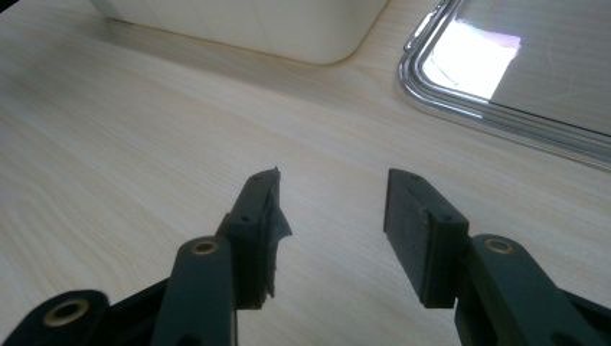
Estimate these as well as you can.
The camera is separated from point (324, 317) by fourteen centimetres.
Point (300, 185) appears at a camera distance of seventeen centimetres.
From the lens, point (427, 25) is about twenty-one centimetres away.
The distance from the camera to point (407, 322) is thirteen centimetres.
